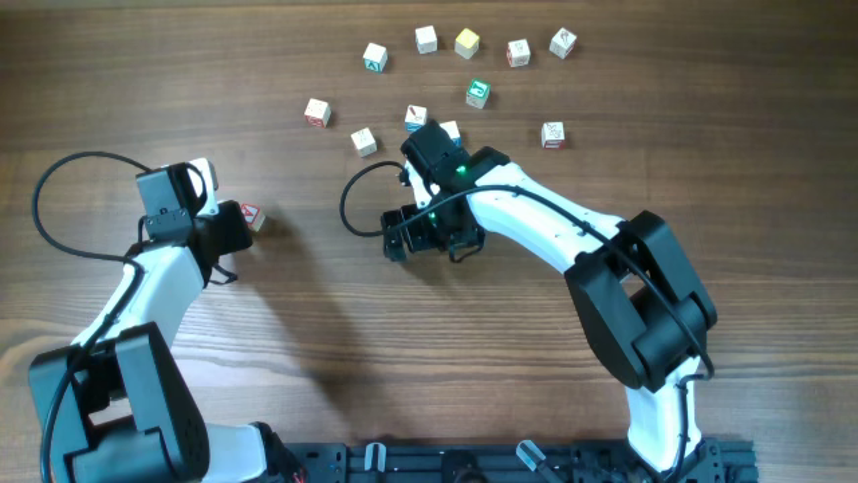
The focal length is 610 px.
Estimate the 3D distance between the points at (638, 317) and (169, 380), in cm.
36.5
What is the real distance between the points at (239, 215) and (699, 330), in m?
0.577
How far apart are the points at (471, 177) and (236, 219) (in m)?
0.348
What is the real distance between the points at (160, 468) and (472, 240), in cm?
50.1
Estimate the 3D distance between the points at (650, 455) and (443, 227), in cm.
35.4
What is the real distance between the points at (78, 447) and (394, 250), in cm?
45.5
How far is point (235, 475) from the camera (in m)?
0.609
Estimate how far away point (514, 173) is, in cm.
62.3
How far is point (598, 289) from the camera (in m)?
0.481
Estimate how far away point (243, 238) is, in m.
0.821
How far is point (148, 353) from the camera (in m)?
0.441
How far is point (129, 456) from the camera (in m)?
0.437
